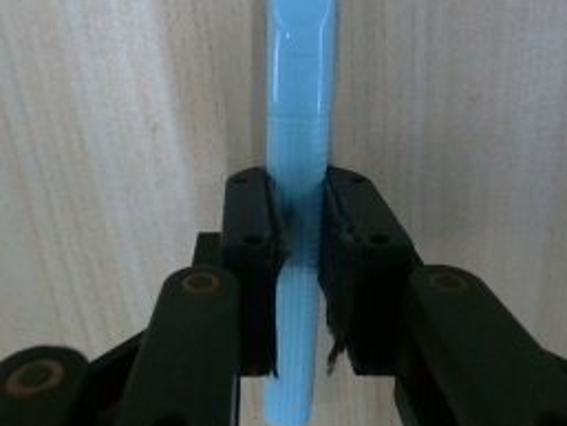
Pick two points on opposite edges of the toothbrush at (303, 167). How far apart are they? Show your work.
Actual size: about 1.0 cm
Opposite edges: (267, 167), (324, 167)
Size in pixels = 324 - 267 = 57 px
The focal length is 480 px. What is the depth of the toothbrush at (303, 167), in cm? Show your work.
Depth = focal length * actual size / size in pixels = 480 * 1.0 / 57 = 8.4 cm
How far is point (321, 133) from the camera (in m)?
0.086
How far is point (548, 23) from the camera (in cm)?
9.6
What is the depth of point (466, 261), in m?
0.117
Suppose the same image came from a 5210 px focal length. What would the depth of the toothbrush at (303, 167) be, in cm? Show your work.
Depth = focal length * actual size / size in pixels = 5210 * 1.0 / 57 = 91.4 cm
